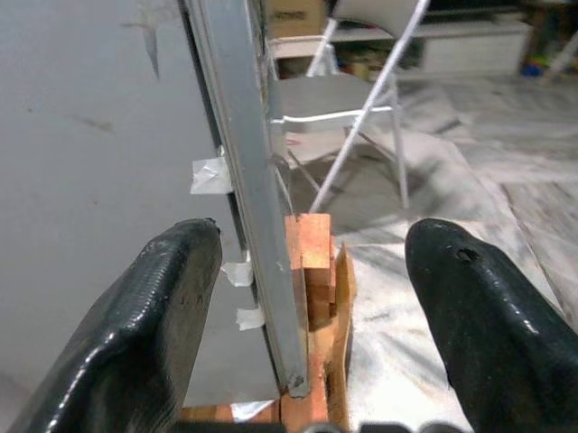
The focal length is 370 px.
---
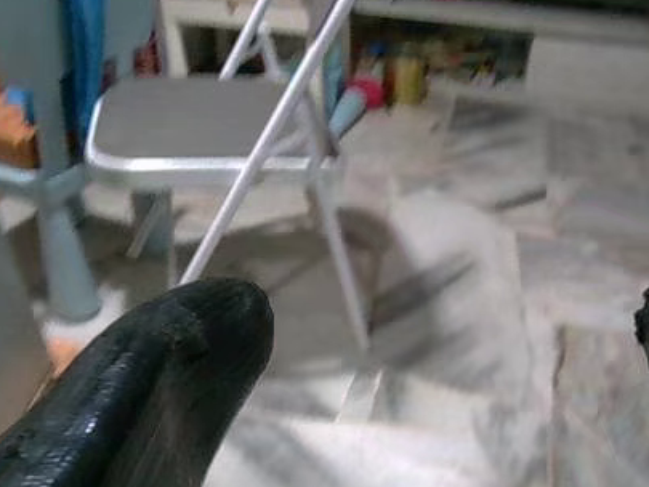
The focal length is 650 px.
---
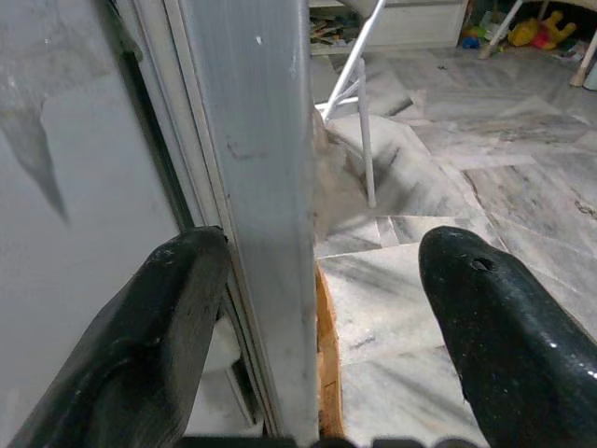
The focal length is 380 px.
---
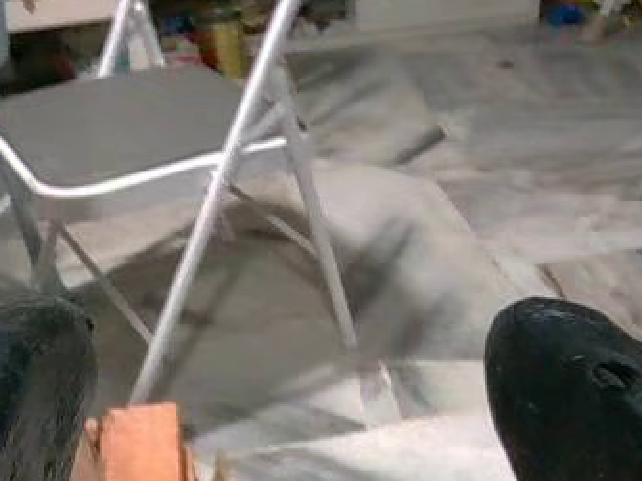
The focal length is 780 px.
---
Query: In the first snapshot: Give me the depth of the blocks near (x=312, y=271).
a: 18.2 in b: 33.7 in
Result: b: 33.7 in
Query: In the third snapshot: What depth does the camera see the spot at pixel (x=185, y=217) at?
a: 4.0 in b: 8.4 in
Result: a: 4.0 in
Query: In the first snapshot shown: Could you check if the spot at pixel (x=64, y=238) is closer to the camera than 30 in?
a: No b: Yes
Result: b: Yes
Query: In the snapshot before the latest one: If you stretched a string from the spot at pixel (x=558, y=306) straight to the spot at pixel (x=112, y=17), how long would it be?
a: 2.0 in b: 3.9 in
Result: b: 3.9 in
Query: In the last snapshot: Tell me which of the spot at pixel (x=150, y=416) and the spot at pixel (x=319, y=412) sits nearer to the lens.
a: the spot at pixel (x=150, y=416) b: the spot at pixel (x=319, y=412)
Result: a: the spot at pixel (x=150, y=416)
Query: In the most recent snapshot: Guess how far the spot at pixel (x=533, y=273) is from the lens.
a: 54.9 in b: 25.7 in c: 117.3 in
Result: a: 54.9 in
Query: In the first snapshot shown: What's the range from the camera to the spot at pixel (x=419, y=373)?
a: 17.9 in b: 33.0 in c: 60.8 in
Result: b: 33.0 in
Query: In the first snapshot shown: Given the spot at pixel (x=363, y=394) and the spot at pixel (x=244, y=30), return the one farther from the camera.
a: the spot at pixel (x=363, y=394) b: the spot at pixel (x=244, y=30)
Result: a: the spot at pixel (x=363, y=394)
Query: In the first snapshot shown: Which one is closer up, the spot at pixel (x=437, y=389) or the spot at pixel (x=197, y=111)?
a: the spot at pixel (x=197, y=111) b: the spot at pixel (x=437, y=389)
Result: a: the spot at pixel (x=197, y=111)
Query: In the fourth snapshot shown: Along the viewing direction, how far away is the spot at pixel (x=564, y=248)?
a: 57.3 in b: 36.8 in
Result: a: 57.3 in
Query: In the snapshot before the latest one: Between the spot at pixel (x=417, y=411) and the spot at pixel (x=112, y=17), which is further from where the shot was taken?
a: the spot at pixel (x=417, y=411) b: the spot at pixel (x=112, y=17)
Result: a: the spot at pixel (x=417, y=411)
